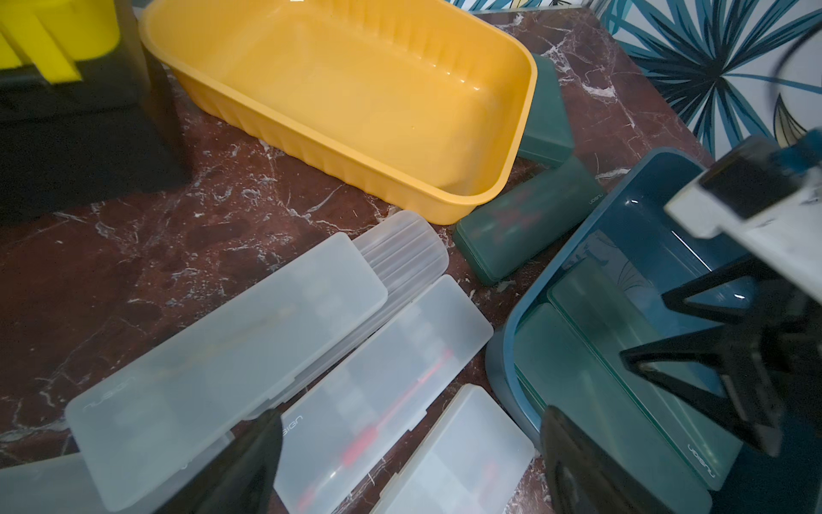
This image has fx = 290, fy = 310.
The yellow tray located at column 386, row 90 — how far ahead of the fingertips along the approach axis? (Unit: cm) -> 35.4
distance left right from fingers to the yellow tray located at column 386, row 90? (Unit: cm) -> left: 2.9
Using the camera on my hand, how far up or down is the yellow tray located at column 386, row 90 from where I point? (Unit: cm) -> up: 9.8
